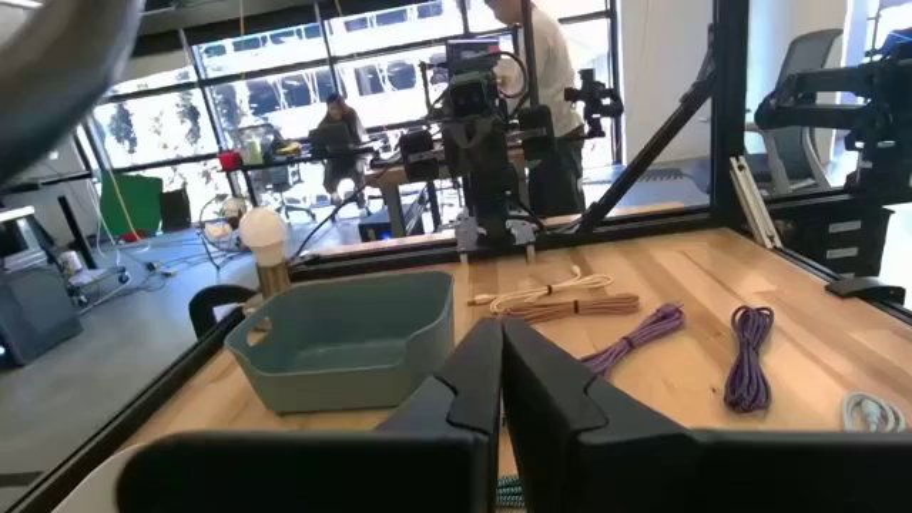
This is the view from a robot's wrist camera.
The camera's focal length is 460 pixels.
Looking at the picture, what's the actual width of the grey bin at <356, 342>?
19.0 cm
